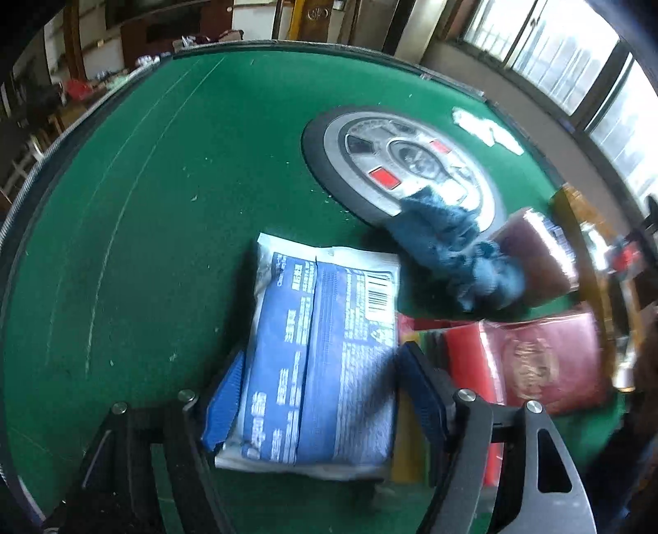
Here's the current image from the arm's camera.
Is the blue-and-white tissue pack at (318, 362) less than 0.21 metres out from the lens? Yes
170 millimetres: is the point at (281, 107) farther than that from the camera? Yes
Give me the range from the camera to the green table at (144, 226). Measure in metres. 0.137 metres
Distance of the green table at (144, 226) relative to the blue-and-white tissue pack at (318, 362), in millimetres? 144 millimetres
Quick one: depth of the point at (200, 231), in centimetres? 14.5 centimetres
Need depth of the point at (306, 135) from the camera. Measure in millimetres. 209 millimetres
